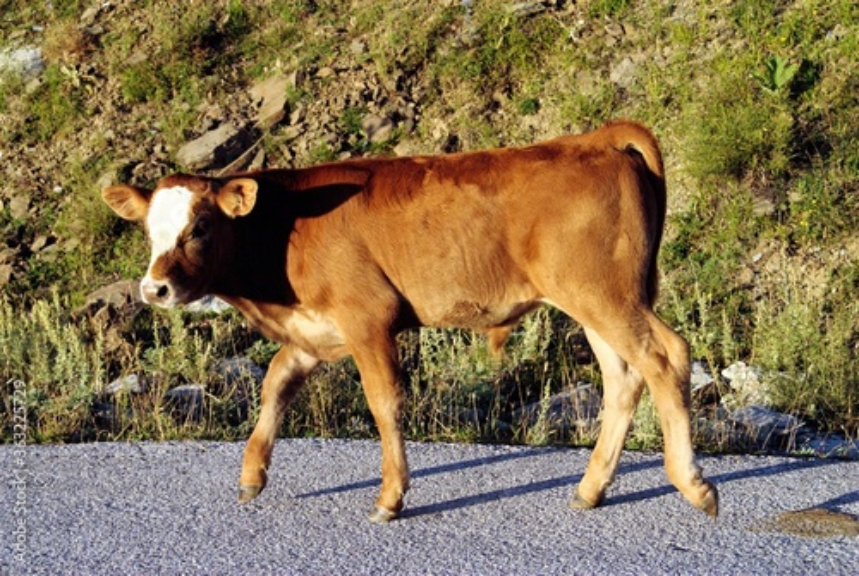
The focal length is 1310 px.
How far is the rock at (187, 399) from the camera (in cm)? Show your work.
Edges: (165, 396), (204, 396)
Physical span ≈ 30.0 cm
Span in pixels = 204 - 165 = 39 px
Depth = focal length × physical span / span in pixels = 1310 × 30.0 / 39 = 1007.7 cm
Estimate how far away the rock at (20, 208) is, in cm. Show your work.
Edges: (19, 194), (19, 219)
Physical span ≈ 30.2 cm
Span in pixels = 219 - 194 = 25 px
Depth = focal length × physical span / span in pixels = 1310 × 30.2 / 25 = 1582.5 cm
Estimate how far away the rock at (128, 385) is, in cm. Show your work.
Edges: (105, 387), (146, 384)
Physical span ≈ 32.9 cm
Span in pixels = √((146 - 105)² + (387 - 384)²) = 41 px
Depth = focal length × physical span / span in pixels = 1310 × 32.9 / 41 = 1051.2 cm
